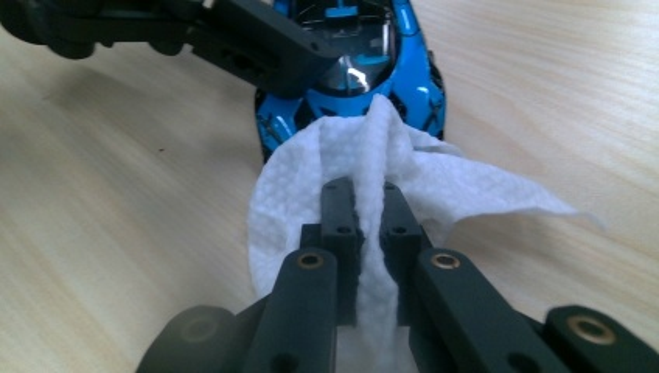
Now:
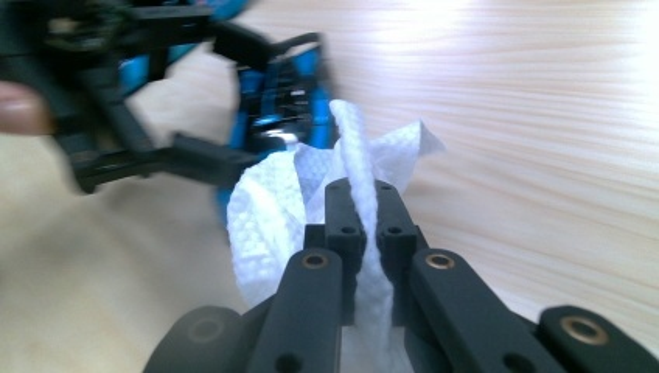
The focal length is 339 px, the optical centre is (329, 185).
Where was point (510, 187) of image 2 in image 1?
[643, 180]
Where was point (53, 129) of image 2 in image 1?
moved
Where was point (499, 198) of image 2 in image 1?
[630, 192]
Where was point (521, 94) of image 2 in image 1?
[644, 64]
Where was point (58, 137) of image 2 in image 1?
moved
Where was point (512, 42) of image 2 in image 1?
out of view
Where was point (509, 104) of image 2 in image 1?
[629, 75]
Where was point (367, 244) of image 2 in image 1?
moved
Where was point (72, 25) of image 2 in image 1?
out of view
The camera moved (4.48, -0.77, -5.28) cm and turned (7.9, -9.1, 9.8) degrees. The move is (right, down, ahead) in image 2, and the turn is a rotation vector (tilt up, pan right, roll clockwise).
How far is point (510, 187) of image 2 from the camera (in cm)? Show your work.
In image 1: (643, 180)
Lens distortion: small
Corrected for the turn = (643, 180) rotated by (-7.9, 9.1, -9.8) degrees = (757, 162)
Shift in x = 757 - 510 = 247 px
Pixels from centre = 757 - 329 = 428 px
Depth = (focal length * move right - pixels from centre * move ahead) / shift = (339 * 4.48 - 428 * (-5.28)) / 247 = (1518.72 - (-2259.84)) / 247 = 3778.56 / 247 = 15.3 cm
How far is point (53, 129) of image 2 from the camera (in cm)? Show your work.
In image 1: it moved, so can't triangulate
Estimated depth ~ 13.0 cm
